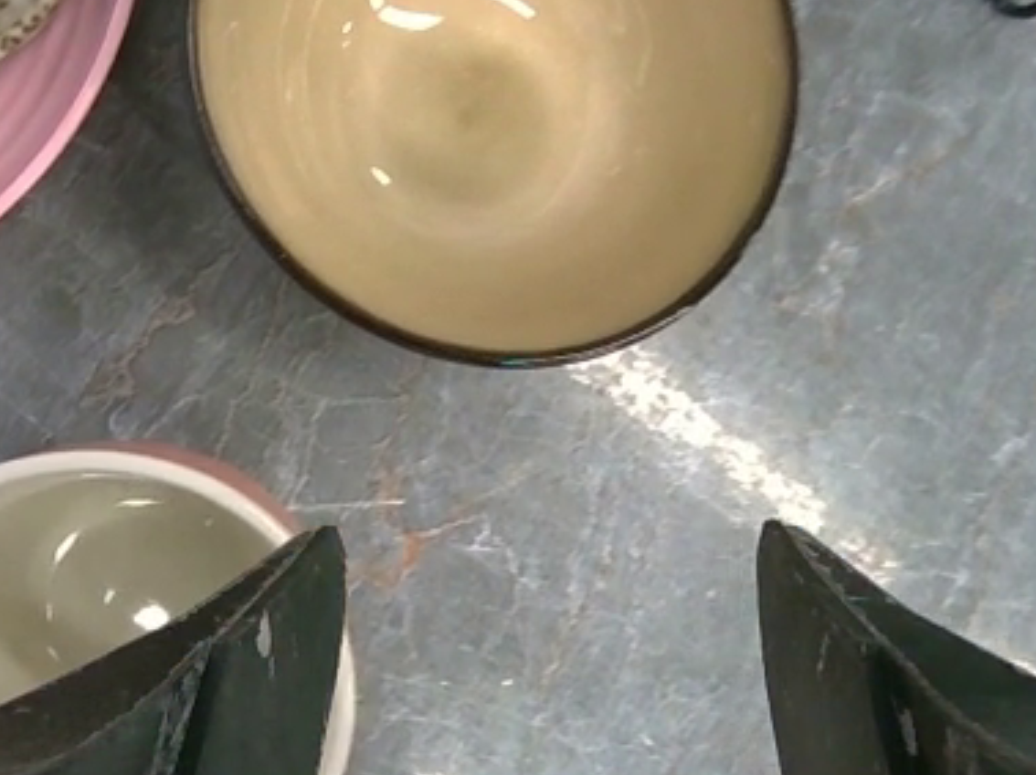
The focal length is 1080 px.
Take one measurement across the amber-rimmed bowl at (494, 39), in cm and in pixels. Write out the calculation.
Actual size ~ 12.8 cm
Edge pixels: (190, 62), (796, 62)
Size in the image = 796 - 190 = 606 px
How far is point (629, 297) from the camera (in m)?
0.24
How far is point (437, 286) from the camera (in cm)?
24.5
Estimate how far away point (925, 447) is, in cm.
32.5
